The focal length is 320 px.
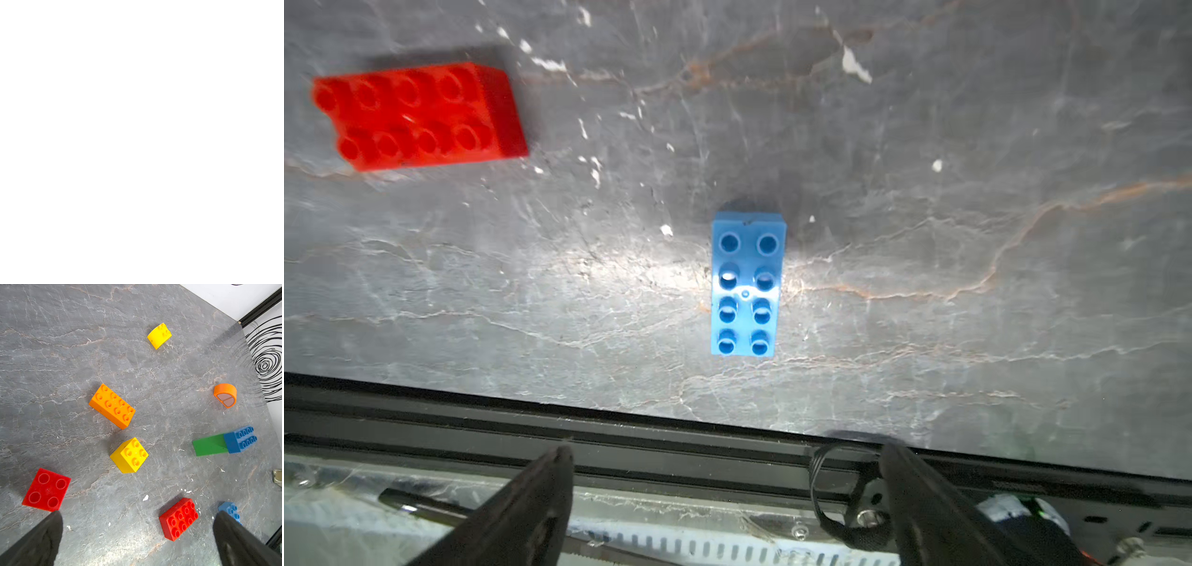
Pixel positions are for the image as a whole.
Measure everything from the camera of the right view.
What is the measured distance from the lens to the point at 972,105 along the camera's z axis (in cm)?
13.3

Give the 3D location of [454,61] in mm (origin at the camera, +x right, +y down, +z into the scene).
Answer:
(-112, -85, 130)

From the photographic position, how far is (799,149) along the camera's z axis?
0.141 metres

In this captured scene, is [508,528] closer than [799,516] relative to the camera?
Yes

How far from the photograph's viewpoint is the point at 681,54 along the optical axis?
0.128m

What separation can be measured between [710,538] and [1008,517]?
199 mm

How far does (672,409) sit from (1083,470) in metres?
0.272

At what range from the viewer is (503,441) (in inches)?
8.19

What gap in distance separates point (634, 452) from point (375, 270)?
17.1cm

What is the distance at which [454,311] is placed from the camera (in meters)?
0.175

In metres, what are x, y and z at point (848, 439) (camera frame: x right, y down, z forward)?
(0.077, 0.095, 0.205)

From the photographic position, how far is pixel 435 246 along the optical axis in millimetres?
160

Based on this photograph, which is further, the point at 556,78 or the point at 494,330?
the point at 494,330

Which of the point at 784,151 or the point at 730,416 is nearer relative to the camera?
the point at 784,151

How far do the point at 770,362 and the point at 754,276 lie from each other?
2.49 inches

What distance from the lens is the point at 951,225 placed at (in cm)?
15.1

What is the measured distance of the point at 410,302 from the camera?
173 millimetres
